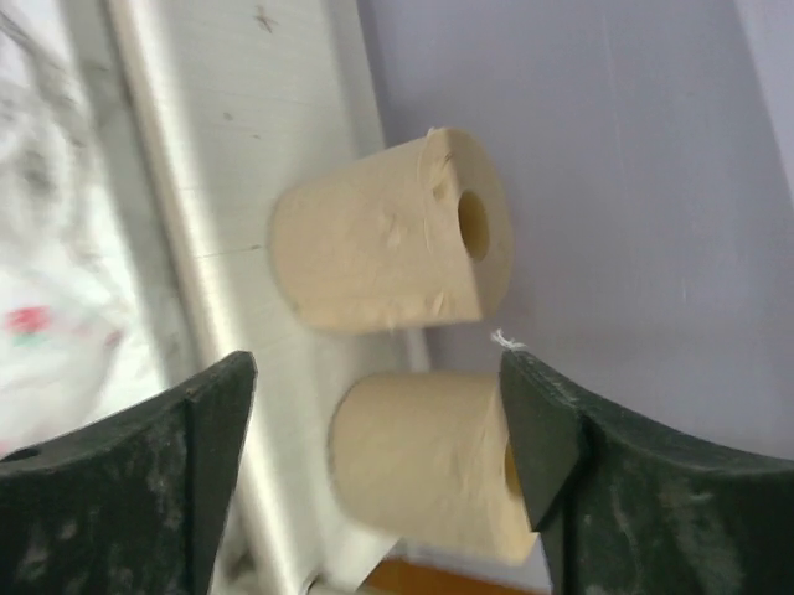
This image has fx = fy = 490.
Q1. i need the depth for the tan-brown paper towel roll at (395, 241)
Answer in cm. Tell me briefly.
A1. Close to 25.1 cm.

